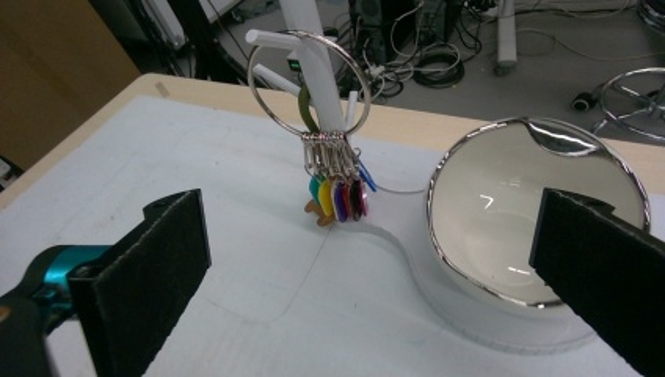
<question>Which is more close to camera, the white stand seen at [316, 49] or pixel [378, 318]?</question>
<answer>The white stand seen at [316, 49]</answer>
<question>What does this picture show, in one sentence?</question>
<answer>A gripper's view of a table with a ring of colourful tags hanging on a peg stand next to a shiny-rimmed bowl.</answer>
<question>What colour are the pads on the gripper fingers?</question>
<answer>The gripper pads are black.</answer>
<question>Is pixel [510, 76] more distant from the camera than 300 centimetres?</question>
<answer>Nope</answer>
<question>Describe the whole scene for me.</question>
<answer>A large metal ring with a bunch of clips and colourful tags hangs from a white stand with pegs on a light tabletop. To the right is a cream bowl with a shiny metallic rim, and black gripper fingers come in from both sides. Behind the table there are tangled cables and a wheeled chair base on a grey floor.</answer>
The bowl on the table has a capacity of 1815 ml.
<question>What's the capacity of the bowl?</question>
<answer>The bowl's capacity is 1815 ml.</answer>
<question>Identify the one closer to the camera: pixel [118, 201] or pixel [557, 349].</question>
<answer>Pixel [557, 349]</answer>
